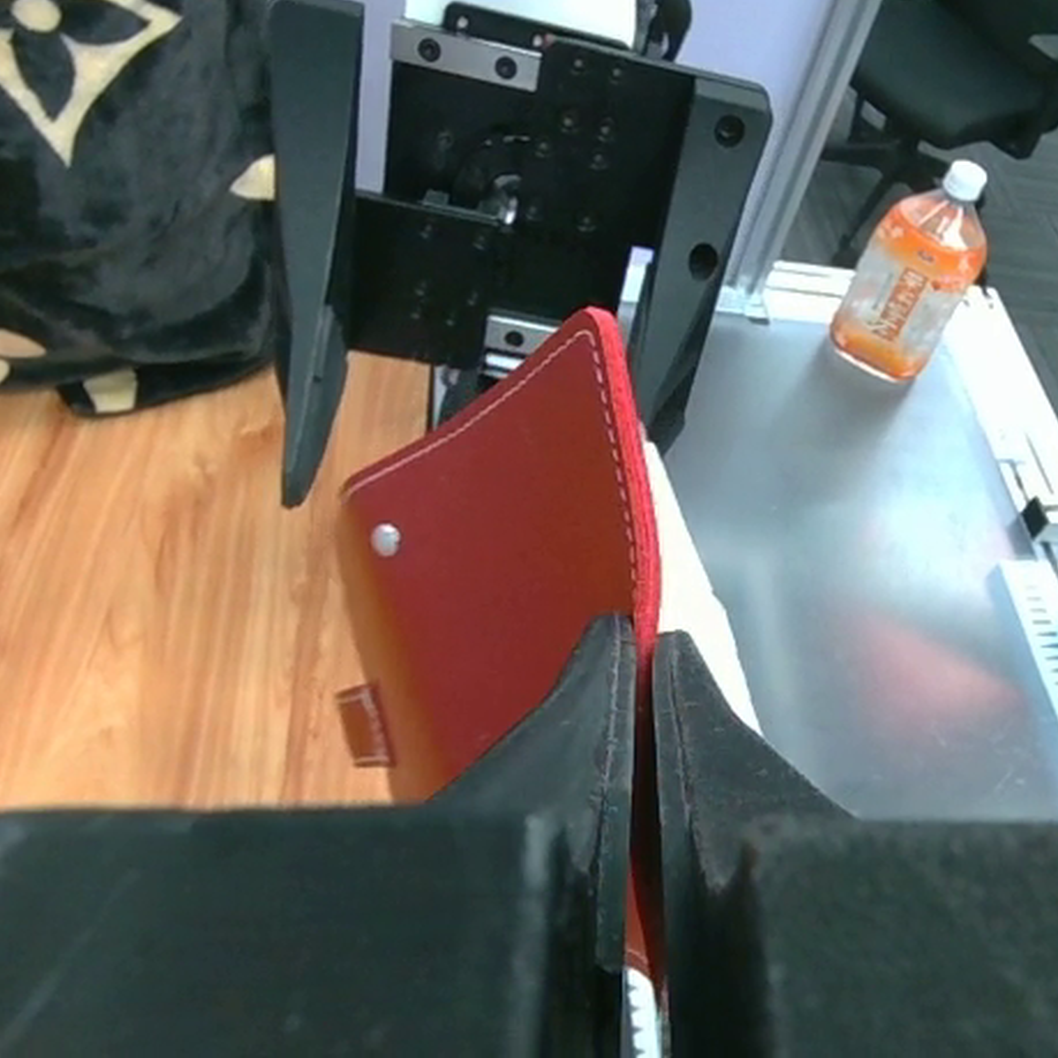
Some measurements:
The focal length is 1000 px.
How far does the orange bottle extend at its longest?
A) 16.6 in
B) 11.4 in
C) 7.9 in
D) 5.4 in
C) 7.9 in
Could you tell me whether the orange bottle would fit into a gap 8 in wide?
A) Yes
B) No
A) Yes
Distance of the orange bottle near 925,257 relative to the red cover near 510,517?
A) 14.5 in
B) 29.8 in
B) 29.8 in
